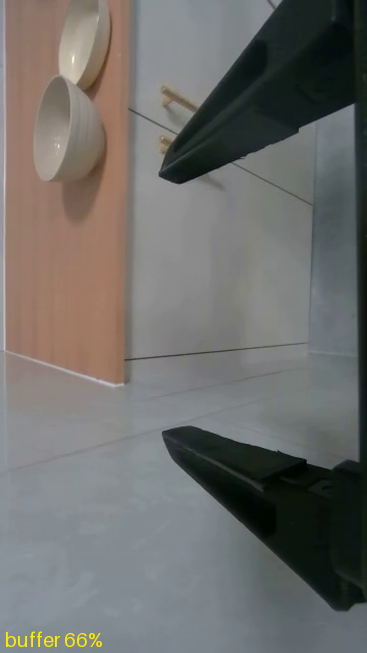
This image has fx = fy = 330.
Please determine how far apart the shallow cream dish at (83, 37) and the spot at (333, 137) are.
My estimate is 78.3 cm.

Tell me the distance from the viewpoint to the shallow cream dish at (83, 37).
54.0 cm.

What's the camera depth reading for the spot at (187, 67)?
Estimated at 54.3 cm.

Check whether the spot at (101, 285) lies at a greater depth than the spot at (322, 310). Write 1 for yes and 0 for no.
0

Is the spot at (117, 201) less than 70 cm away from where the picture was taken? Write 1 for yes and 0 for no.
1

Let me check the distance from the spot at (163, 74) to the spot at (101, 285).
Estimated: 34.2 cm.

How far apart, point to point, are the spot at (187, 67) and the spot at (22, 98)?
Looks like 48.6 cm.

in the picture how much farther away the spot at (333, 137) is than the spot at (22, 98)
Just about 21.5 cm.

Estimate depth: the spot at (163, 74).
Estimated at 51.0 cm.

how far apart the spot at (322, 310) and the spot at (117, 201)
I'd say 77.3 cm.

